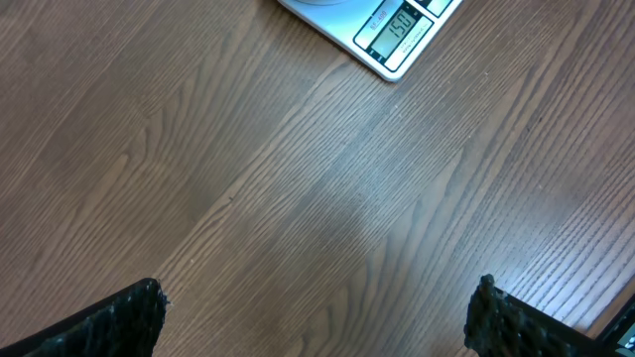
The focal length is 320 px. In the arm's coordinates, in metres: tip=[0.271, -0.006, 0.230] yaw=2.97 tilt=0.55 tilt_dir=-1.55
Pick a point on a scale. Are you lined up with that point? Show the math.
Scale: at (384, 30)
Where the gripper would land: (344, 232)
Gap right in the image: about 0.042 m
Gap up in the image: about 0.207 m
Image right, in the arm's axes = (cos(yaw), sin(yaw)) = (cos(2.97), sin(2.97)) = (-0.985, 0.171)
Image up, in the arm's axes = (-sin(yaw), cos(yaw)) = (-0.171, -0.985)
Move = gap right * image right + gap up * image up = 0.042 * (-0.985, 0.171) + 0.207 * (-0.171, -0.985) = (-0.077, -0.197) m
Target = tip + move = (0.271, -0.006) + (-0.077, -0.197) = (0.194, -0.203) m
Distance to move = sqrt((-0.077)^2 + (-0.197)^2) = 0.212 m
Lined up (within 0.02 m)? 0.212 >= 0.02, so no
